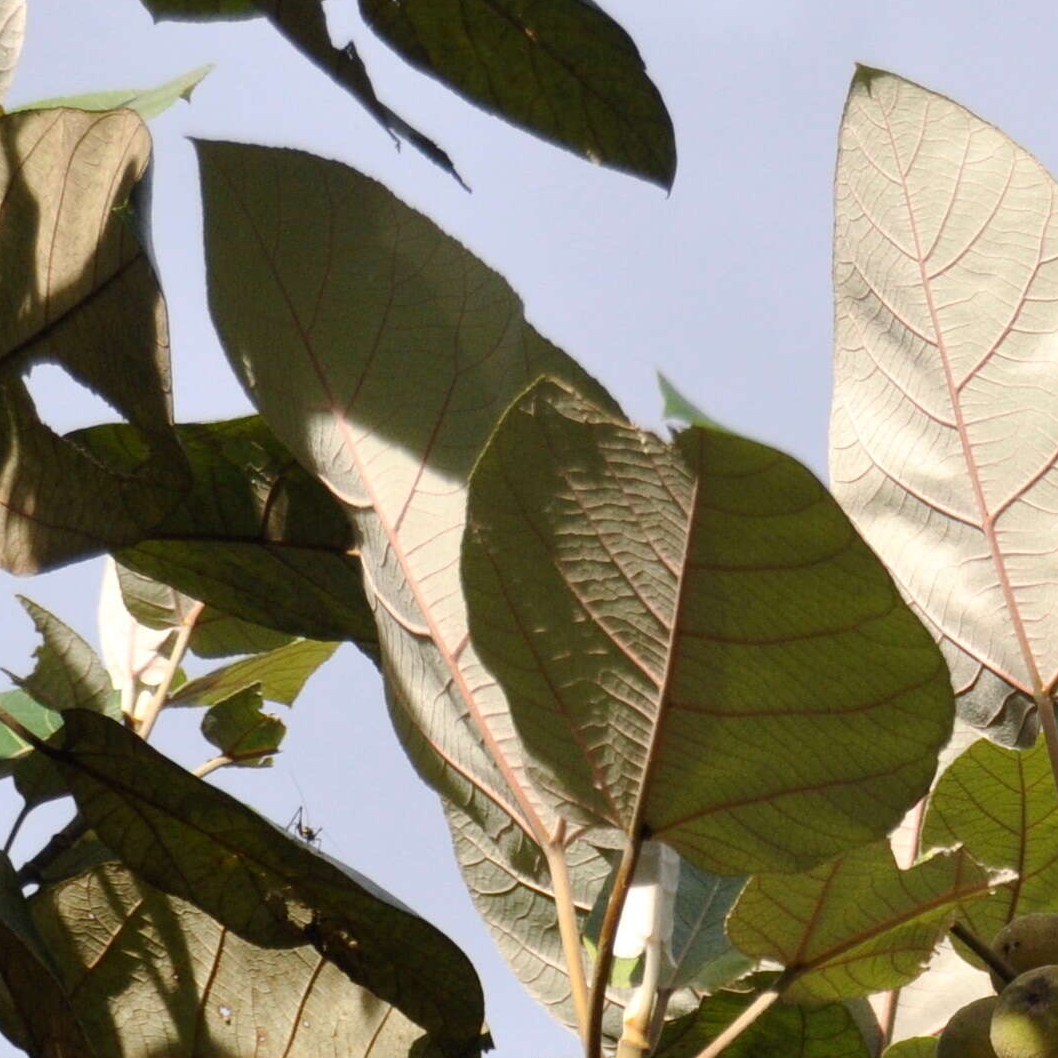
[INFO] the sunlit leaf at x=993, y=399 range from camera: 43 in
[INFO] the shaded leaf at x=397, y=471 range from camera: 39 in
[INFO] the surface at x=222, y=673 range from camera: 55 in
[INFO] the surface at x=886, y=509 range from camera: 43 in
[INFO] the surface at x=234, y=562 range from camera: 43 in
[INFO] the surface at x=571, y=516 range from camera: 31 in
